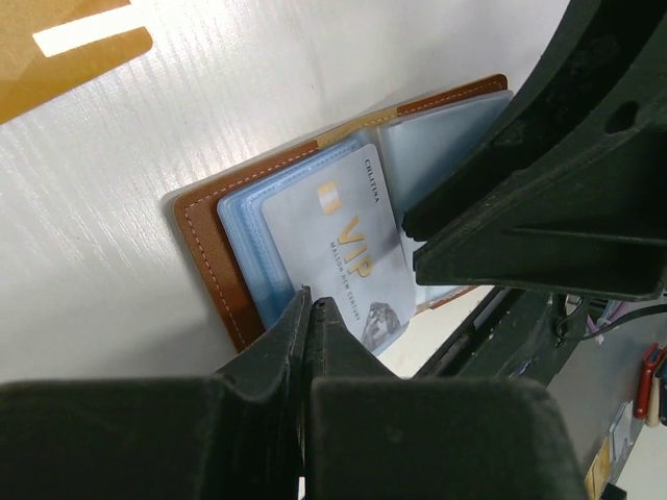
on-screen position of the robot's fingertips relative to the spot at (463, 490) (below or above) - above
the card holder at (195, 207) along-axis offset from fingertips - 10 mm
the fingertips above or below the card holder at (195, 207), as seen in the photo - below
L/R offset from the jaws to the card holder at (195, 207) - left 37 mm
